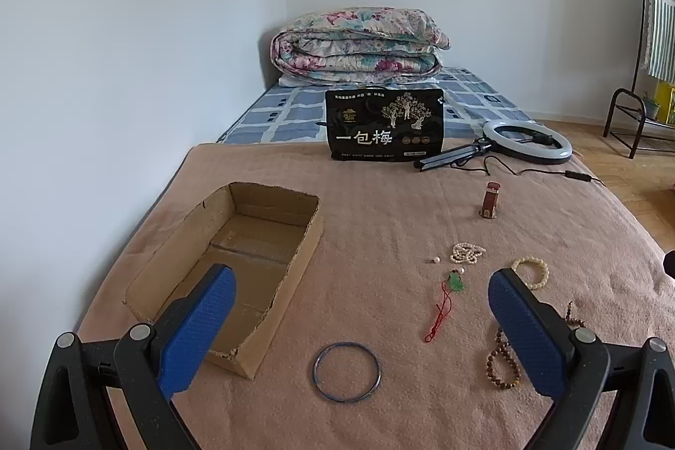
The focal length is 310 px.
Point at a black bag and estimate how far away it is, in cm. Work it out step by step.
Position in the image: (381, 124)
Endpoints: (326, 124), (442, 124)
Span in pixels = 442 - 326 = 116 px
True span ≈ 23.4 cm
Depth = focal length × true span / span in pixels = 310 × 23.4 / 116 = 62.5 cm
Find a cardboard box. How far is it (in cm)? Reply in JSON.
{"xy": [259, 229], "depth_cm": 44.4}
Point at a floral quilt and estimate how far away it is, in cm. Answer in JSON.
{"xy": [378, 45], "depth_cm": 116.4}
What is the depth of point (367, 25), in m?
1.095
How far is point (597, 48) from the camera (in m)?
1.499
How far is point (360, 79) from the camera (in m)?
1.233
